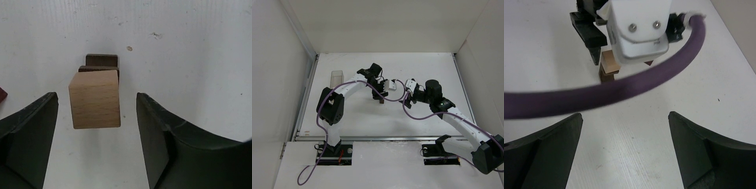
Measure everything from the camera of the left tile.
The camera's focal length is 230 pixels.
Does the tan cube near <95, 100> stretch wider than 1cm? -> yes
I want the one farther from the camera, the table near <195, 0> or the tan cube near <95, 100>. -> The table is further.
Find the distance between the block near <102, 61> and the camera. A rough figure will do. -> The camera is 21cm from the block near <102, 61>.
What is the distance between the block near <102, 61> and the tan cube near <95, 100>, measured point to point? A rough figure will do. -> ~8cm
